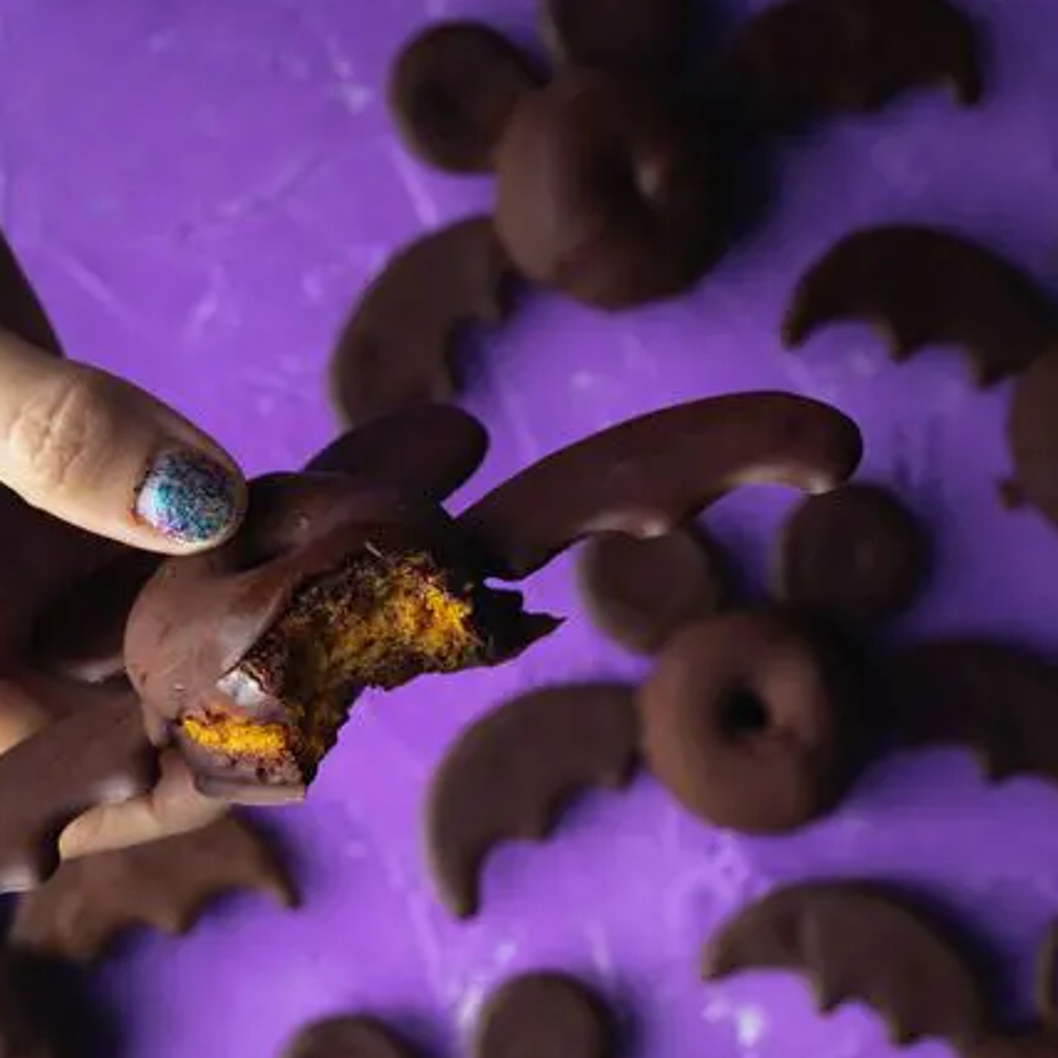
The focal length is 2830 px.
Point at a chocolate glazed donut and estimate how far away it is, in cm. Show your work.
Location: (608, 192)
Edge pixels: (538, 90), (675, 293)
Apparent size = sqrt((675 - 538)^2 + (293 - 90)^2) = 245 px
Actual size ≈ 4.9 cm
Depth = focal length * actual size / apparent size = 2830 * 4.9 / 245 = 56.6 cm
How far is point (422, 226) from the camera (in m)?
0.594
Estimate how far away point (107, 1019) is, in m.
0.624
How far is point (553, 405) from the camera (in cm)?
59.0
